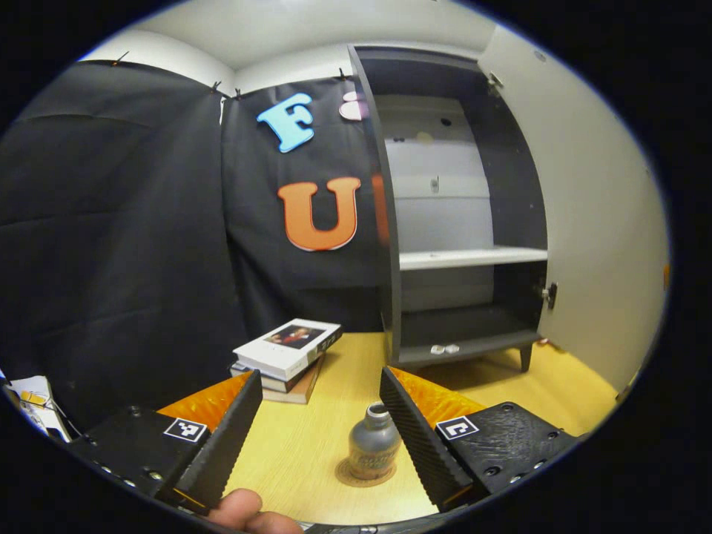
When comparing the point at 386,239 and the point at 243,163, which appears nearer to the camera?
the point at 386,239

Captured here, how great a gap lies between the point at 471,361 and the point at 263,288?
805 millimetres

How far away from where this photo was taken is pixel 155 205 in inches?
21.20

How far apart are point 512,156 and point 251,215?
90.2 centimetres

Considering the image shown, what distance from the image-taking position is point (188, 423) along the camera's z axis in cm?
5.7

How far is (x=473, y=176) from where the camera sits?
615 mm

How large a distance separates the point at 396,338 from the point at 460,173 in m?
0.570

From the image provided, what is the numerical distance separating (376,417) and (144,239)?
0.794 metres

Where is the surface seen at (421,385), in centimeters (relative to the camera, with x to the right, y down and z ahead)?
(3.9, 7.5, 11.6)

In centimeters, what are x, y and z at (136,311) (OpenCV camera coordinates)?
(-65.5, 15.5, 47.0)

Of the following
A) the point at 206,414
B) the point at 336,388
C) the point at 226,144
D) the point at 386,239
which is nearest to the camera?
the point at 206,414

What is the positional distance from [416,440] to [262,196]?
95.1 centimetres

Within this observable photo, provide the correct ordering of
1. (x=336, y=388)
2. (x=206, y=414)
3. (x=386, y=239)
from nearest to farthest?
(x=206, y=414) < (x=386, y=239) < (x=336, y=388)

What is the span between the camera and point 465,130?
60.1 cm

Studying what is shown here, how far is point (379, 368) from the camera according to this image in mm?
568

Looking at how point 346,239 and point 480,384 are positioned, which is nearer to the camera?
point 480,384

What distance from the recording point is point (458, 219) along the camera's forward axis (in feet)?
2.080

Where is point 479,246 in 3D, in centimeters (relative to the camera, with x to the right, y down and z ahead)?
(37.2, -6.9, 64.0)

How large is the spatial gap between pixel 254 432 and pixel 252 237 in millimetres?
750

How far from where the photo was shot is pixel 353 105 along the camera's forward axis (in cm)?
82.4

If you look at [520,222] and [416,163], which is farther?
[416,163]

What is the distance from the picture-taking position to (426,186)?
2.072 feet

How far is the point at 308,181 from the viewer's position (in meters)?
0.838
